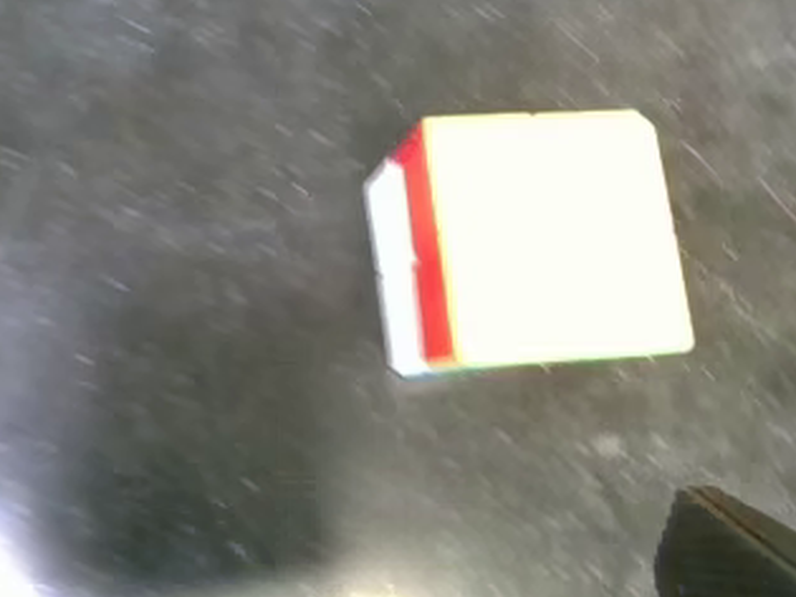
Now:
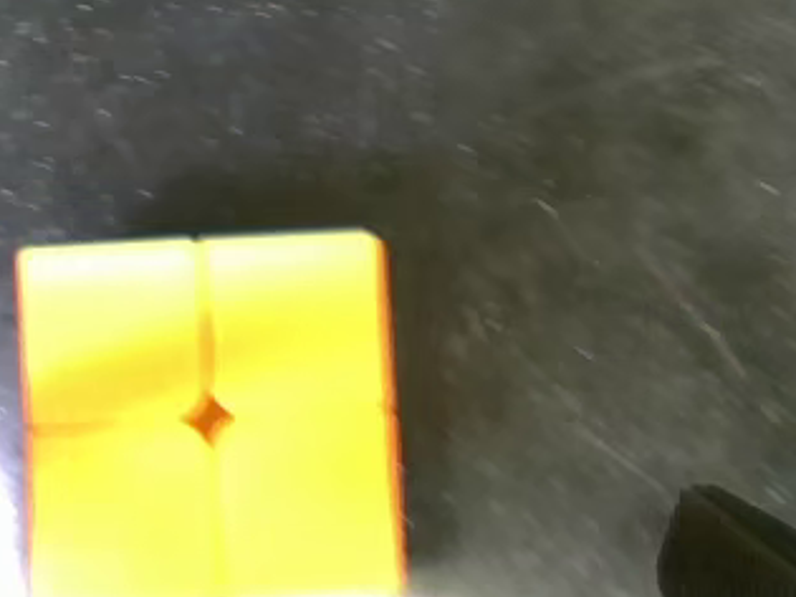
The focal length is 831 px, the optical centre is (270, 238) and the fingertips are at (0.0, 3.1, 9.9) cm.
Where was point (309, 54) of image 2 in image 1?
[523, 45]
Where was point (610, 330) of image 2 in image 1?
[748, 237]
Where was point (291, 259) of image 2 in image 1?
[598, 128]
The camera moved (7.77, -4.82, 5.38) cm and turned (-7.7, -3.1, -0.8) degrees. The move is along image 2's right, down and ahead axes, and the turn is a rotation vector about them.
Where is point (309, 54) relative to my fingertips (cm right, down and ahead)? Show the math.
Match in image 1: (523, 45)
Lens distortion: small
Corrected for the turn = (523, 45) rotated by (7.7, 3.1, 0.8) degrees = (589, -78)
Parallax in x = 589 - 309 = 280 px
Pixels from centre = 589 - 270 = 319 px
Depth = (focal length * move right - pixels from centre * move ahead) / parallax = (831 * 7.77 - 319 * 5.38) / 280 = (6456.87 - 1716.22) / 280 = 4740.65 / 280 = 16.9 cm
Right of the camera = (x - centre x) * depth / focal length = (309 - 270) * 16.9 / 831 = 0.8 cm
Down from the camera = (y - centre y) * depth / focal length = (54 - 238) * 16.9 / 831 = -3.7 cm
Offset = (right, down, depth) - fingertips = (0.8, -3.7, 16.9) - (0.0, 3.1, 9.9) = (0.8, -6.8, 7.0) cm
Would the fingertips close on that exact spot? no
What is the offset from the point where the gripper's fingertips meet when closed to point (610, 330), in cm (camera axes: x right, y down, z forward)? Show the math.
Match in image 1: (748, 237)
Lens distortion: small
Corrected for the turn = (748, 237) rotated by (7.7, 3.1, 0.8) degrees = (815, 130)
Parallax in x = 815 - 610 = 205 px
Pixels from centre = 815 - 270 = 545 px
Depth = (focal length * move right - pixels from centre * move ahead) / parallax = (831 * 7.77 - 545 * 5.38) / 205 = (6456.87 - 2932.1) / 205 = 3524.77 / 205 = 17.2 cm
Right of the camera = (x - centre x) * depth / focal length = (610 - 270) * 17.2 / 831 = 7.0 cm
Down from the camera = (y - centre y) * depth / focal length = (330 - 238) * 17.2 / 831 = 1.9 cm
Offset = (right, down, depth) - fingertips = (7.0, 1.9, 17.2) - (0.0, 3.1, 9.9) = (7.0, -1.2, 7.3) cm
Would the fingertips close on that exact spot? no
